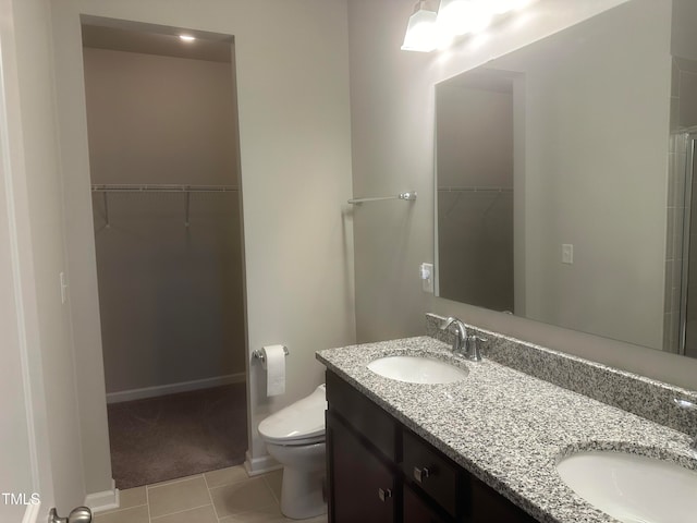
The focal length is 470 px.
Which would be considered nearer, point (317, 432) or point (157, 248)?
point (317, 432)

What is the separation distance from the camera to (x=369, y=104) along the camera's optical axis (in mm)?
2447

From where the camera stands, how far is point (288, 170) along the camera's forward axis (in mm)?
2529

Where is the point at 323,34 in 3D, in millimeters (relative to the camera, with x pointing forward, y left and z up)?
(2564, 135, 1251)

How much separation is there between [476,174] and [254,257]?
4.08ft

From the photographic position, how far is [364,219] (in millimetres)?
2580

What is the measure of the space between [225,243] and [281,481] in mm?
1990

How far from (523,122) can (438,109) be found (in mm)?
461

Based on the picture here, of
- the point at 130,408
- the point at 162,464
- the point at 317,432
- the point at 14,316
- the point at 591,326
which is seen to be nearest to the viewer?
the point at 14,316

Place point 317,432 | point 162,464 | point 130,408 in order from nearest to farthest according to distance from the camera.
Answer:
1. point 317,432
2. point 162,464
3. point 130,408

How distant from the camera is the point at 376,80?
7.78 ft

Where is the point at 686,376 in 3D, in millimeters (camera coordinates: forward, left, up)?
(1123, -816, -277)

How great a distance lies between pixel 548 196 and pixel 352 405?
0.93 metres

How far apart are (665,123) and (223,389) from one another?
139 inches

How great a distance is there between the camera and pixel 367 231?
8.37ft

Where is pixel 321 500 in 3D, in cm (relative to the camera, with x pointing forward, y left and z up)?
(221, 13, -114)

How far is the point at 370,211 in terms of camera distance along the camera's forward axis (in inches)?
98.3

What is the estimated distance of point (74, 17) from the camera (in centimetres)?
210

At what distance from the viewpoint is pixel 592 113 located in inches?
51.7

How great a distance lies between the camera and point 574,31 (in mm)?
1340

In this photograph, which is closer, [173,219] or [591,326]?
[591,326]

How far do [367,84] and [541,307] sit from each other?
1.53 meters

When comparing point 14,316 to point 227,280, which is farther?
point 227,280
